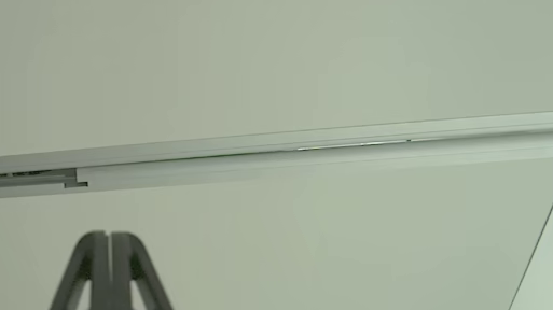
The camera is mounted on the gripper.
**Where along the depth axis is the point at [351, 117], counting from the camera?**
The camera is 0.850 metres from the point at [351, 117].

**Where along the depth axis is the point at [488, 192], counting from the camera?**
The camera is 1.007 metres from the point at [488, 192].

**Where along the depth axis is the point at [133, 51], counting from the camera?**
The camera is 0.691 metres from the point at [133, 51].

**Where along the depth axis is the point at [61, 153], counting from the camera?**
The camera is 0.713 metres from the point at [61, 153].

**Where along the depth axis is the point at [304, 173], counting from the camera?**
The camera is 0.853 metres from the point at [304, 173].

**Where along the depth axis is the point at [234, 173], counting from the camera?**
The camera is 0.819 metres from the point at [234, 173].

